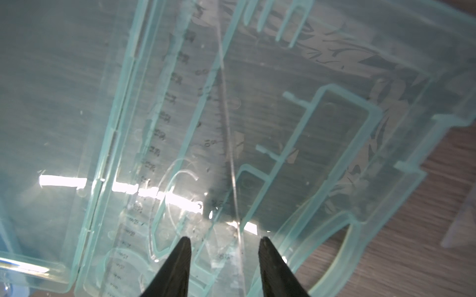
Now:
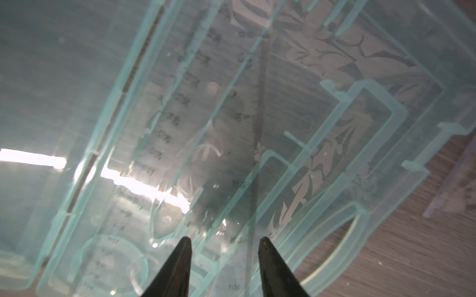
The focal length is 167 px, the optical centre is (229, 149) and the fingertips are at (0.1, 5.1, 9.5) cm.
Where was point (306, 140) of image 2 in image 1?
[278, 152]
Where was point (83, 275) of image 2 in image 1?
[106, 284]
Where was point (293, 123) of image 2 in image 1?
[263, 137]
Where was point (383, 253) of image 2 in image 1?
[397, 286]
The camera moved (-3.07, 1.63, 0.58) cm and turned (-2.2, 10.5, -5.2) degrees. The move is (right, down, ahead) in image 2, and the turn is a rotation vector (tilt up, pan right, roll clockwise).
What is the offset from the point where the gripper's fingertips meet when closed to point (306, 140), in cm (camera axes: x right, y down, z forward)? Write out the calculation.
Match in image 1: (278, 152)
Lens distortion: small
Without the rotation = (278, 152) rotated by (2.2, -10.5, 5.2) degrees = (246, 148)
Disparity in x = 246 - 306 = -60 px
Pixels from centre = 246 - 229 = 17 px
Depth = (focal length · move right - pixels from centre · move ahead) / disparity = (167 · (-3.07) - 17 · 0.58) / (-60) = (-512.69 - 9.86) / (-60) = -522.55 / (-60) = 8.7 cm
Right of the camera = (x - centre x) · depth / focal length = (306 - 229) · 8.7 / 167 = 4.0 cm
Down from the camera = (y - centre y) · depth / focal length = (140 - 149) · 8.7 / 167 = -0.5 cm
From the fingertips = (right, down, depth) - fingertips = (4.0, -0.5, 8.7) - (0.1, 5.1, 9.5) = (3.9, -5.6, -0.8) cm
Is that point where the fingertips would close? no
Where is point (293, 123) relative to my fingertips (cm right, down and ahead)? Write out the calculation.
Match in image 1: (263, 137)
Lens distortion: small
Without the rotation = (263, 137) rotated by (2.2, -10.5, 5.2) degrees = (233, 133)
Disparity in x = 233 - 293 = -60 px
Pixels from centre = 233 - 229 = 4 px
Depth = (focal length · move right - pixels from centre · move ahead) / disparity = (167 · (-3.07) - 4 · 0.58) / (-60) = (-512.69 - 2.32) / (-60) = -515.01 / (-60) = 8.6 cm
Right of the camera = (x - centre x) · depth / focal length = (293 - 229) · 8.6 / 167 = 3.3 cm
Down from the camera = (y - centre y) · depth / focal length = (123 - 149) · 8.6 / 167 = -1.3 cm
From the fingertips = (right, down, depth) - fingertips = (3.3, -1.3, 8.6) - (0.1, 5.1, 9.5) = (3.2, -6.4, -0.9) cm
Is that point where the fingertips would close? no
